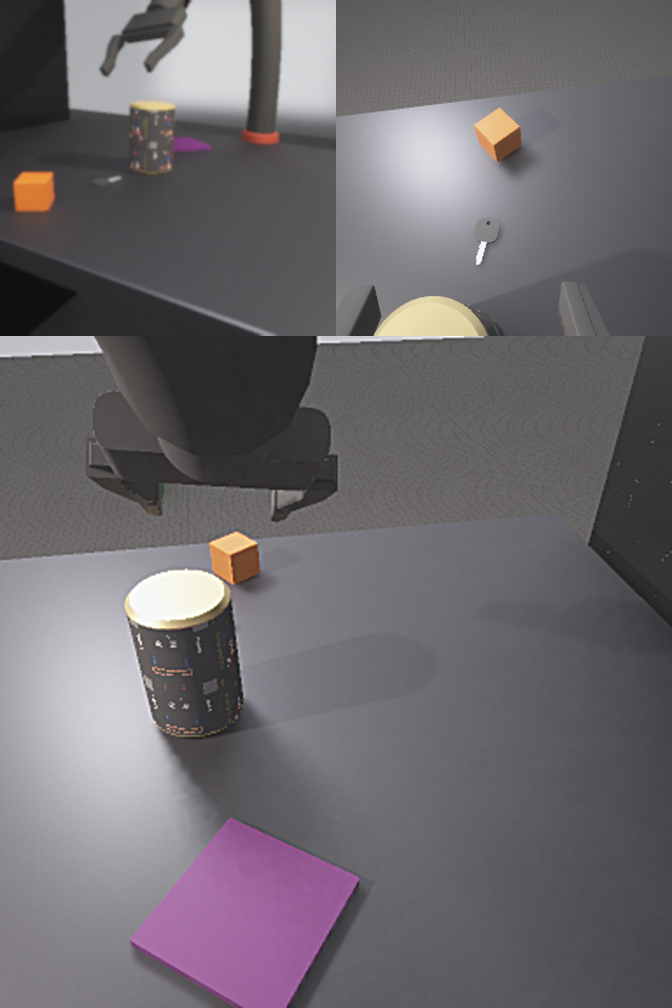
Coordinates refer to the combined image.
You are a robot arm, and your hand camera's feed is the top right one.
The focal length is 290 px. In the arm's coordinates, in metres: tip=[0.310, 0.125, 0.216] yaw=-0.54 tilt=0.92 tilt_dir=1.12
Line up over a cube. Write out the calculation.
Cube: at (498, 135)
Going straight down, the gripper lands at: (504, 316)
Gap right in the image ≈ 0.002 m
Gap up in the image ≈ 0.172 m
Image right, in the arm's axes = (cos(yaw), sin(yaw)) = (cos(-0.54), sin(-0.54)) = (0.858, -0.514)
Image up, in the arm's axes = (-sin(yaw), cos(yaw)) = (0.514, 0.858)
Move = gap right * image right + gap up * image up = 0.002 * (0.858, -0.514) + 0.172 * (0.514, 0.858) = (0.090, 0.147) m
Goal = tip + move = (0.310, 0.125) + (0.090, 0.147) = (0.400, 0.272) m
Distance to move = sqrt(0.090^2 + 0.147^2) = 0.172 m
Lined up to begin with (within 0.02 m)? 0.172 >= 0.02, so no
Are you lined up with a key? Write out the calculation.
Key: at (485, 235)
Going straight down, the gripper lands at: (504, 316)
Gap right in the image ≈ -0.017 m
Gap up in the image ≈ 0.075 m
Image right, in the arm's axes = (cos(yaw), sin(yaw)) = (cos(-0.54), sin(-0.54)) = (0.858, -0.514)
Image up, in the arm's axes = (-sin(yaw), cos(yaw)) = (0.514, 0.858)
Move = gap right * image right + gap up * image up = -0.017 * (0.858, -0.514) + 0.075 * (0.514, 0.858) = (0.024, 0.073) m
Goal = tip + move = (0.310, 0.125) + (0.024, 0.073) = (0.334, 0.198) m
Distance to move = sqrt(0.024^2 + 0.073^2) = 0.077 m
Lined up (within 0.02 m)? 0.077 >= 0.02, so no
